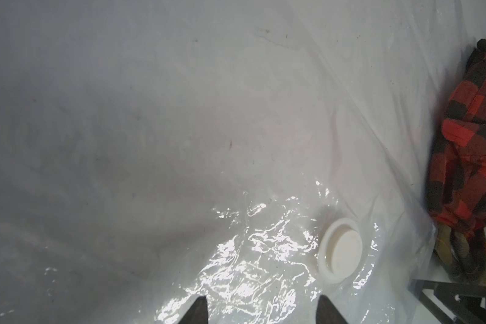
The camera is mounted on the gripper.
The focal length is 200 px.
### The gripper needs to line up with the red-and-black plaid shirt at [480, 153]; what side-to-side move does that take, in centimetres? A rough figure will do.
29 centimetres to the right

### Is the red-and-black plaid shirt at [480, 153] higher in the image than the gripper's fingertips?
yes

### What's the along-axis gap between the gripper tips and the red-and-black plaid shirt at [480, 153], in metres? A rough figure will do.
approx. 0.17 metres

